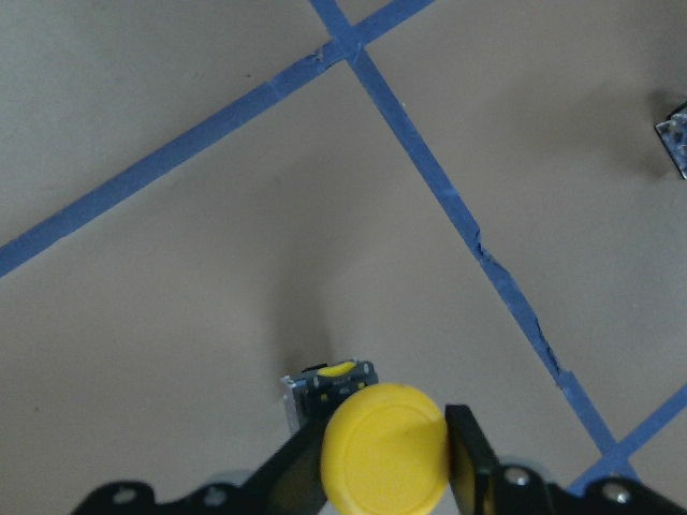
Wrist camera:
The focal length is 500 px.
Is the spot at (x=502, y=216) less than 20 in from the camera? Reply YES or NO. YES.
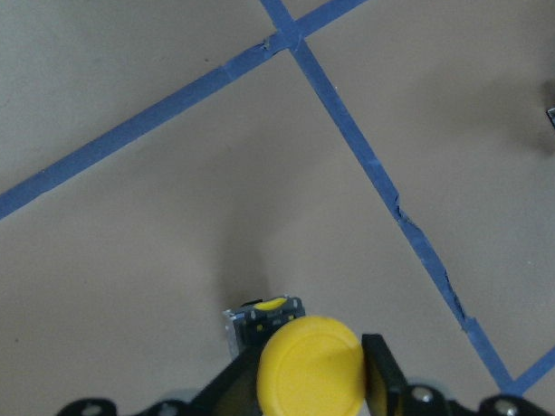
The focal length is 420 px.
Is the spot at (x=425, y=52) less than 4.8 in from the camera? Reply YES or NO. NO.
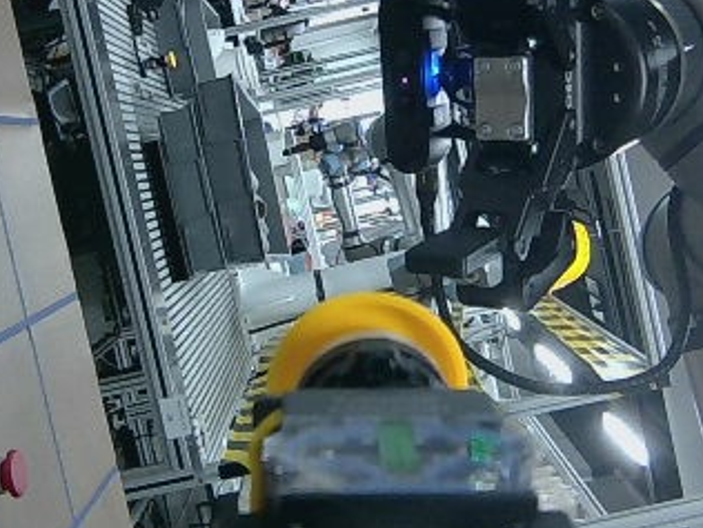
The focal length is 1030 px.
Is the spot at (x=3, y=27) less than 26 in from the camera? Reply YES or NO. NO.
